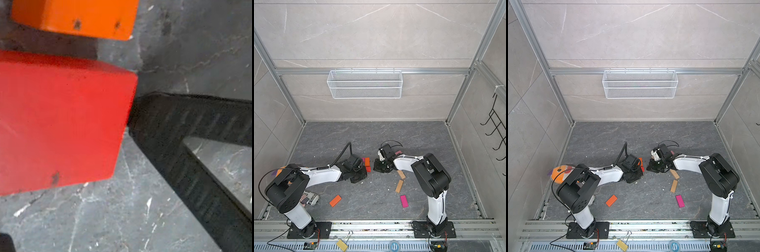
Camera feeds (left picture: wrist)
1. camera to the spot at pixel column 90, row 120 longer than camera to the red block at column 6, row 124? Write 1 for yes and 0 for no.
1
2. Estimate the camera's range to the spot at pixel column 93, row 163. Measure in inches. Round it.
~4 in.
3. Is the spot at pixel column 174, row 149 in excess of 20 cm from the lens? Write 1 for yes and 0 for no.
0
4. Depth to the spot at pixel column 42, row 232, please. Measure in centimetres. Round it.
~11 cm.
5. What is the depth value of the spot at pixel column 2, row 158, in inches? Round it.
~3 in.
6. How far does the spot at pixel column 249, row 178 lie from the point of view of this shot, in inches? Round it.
~9 in.
